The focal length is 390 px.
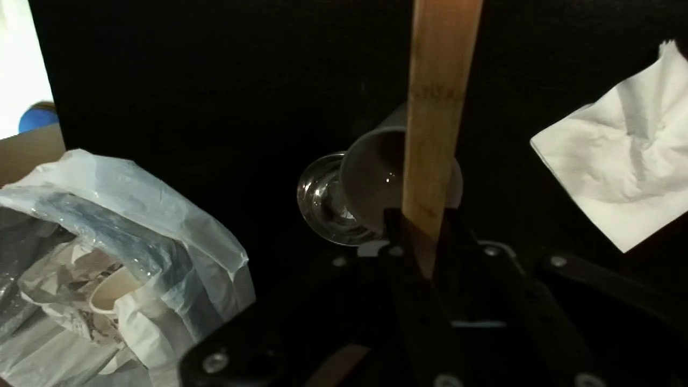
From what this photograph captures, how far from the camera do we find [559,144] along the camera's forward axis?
1.408 feet

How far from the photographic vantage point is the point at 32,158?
1066mm

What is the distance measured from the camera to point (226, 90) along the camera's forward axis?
1.659 feet

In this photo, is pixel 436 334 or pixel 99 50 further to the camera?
pixel 99 50

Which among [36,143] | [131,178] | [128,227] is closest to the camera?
[128,227]

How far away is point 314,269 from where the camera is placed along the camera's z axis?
0.116 m

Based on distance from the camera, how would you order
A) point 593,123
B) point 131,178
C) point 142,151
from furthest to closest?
point 142,151 > point 593,123 > point 131,178

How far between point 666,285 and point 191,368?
0.574 meters

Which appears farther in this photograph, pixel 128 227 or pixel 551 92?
pixel 551 92

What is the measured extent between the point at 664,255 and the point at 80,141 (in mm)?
804

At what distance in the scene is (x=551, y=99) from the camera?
1.363 feet

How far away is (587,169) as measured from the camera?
0.432 metres

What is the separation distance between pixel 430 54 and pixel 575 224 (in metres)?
0.437

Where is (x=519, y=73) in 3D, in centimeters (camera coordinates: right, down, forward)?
(18.0, -12.7, 41.2)

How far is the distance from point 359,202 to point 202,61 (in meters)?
0.300

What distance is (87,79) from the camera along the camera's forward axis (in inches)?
21.72

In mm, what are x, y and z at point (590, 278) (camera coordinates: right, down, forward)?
(69, 24, 112)

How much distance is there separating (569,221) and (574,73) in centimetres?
17.2

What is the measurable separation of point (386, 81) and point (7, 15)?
70.45 inches

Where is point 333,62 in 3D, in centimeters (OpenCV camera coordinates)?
(-1.5, -15.3, 45.6)

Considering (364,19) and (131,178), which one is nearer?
(131,178)

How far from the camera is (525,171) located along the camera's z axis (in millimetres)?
455

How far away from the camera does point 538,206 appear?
0.469m
